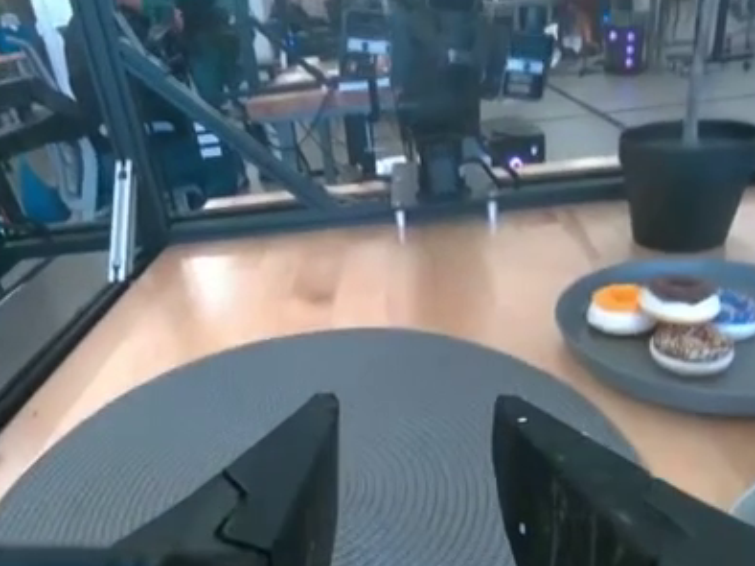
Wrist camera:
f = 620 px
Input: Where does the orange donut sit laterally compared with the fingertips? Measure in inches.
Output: Estimate: 6.9 inches right.
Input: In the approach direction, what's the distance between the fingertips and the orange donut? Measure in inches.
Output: Still 13.3 inches.
